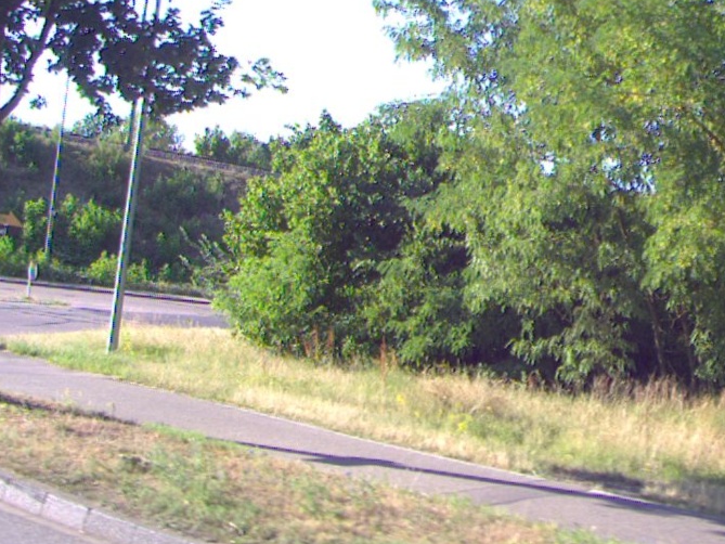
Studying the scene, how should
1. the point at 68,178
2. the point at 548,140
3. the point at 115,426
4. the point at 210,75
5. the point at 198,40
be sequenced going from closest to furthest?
the point at 198,40
the point at 115,426
the point at 210,75
the point at 548,140
the point at 68,178

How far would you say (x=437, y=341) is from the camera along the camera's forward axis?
19947 mm

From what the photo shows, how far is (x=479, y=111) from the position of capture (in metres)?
18.5

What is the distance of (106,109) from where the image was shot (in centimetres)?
1029

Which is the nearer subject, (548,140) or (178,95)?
(178,95)

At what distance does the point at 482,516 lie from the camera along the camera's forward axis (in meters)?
7.72

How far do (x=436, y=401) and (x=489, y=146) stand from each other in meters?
5.25

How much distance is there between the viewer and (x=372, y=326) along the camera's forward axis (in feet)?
66.5

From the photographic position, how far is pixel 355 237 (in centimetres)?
2181

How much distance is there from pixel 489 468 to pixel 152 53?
190 inches

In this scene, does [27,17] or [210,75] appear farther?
[210,75]

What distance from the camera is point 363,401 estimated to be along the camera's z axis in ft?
48.5

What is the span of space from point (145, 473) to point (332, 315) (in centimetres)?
1400

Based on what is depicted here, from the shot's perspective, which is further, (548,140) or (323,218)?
(323,218)

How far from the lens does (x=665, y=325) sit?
2054cm

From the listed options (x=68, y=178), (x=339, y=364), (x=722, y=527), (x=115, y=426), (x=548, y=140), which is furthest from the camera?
(x=68, y=178)

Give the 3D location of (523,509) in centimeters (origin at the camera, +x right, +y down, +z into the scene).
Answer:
(130, 184, 841)

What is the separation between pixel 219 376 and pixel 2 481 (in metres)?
9.43

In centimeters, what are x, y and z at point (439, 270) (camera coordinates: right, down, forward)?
(153, -3, 2086)

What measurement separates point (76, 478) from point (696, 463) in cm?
683

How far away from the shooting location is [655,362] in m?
20.6

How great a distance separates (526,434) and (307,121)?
532 inches

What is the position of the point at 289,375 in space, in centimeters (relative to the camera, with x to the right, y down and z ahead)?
(-121, 176, 1912)
